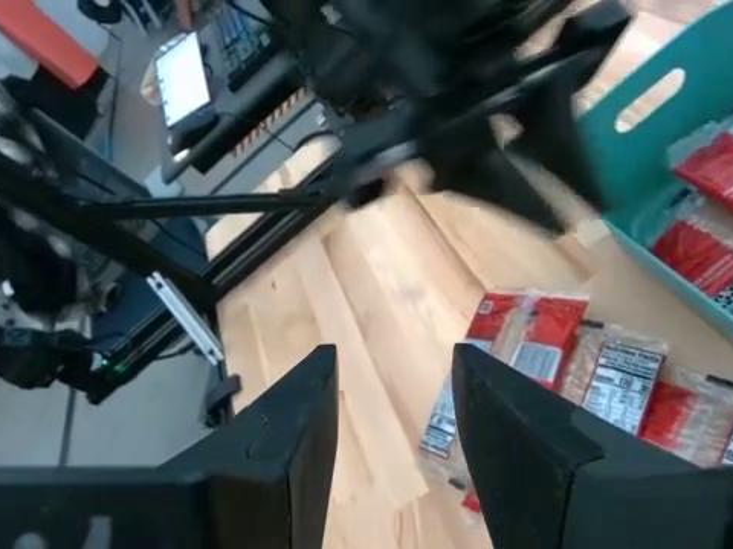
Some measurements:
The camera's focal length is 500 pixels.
> Which is the far one, pixel 570,119 or pixel 634,406?
pixel 634,406
> Where along the depth axis is pixel 564,49, counting from the camera? I need it in cm. Just the number.
26.4
> Distance from camera to pixel 8,414: does it exceed 100 cm? True or false?
true
> Which object lies further away from the lens, pixel 240,237 or pixel 431,269?
pixel 240,237
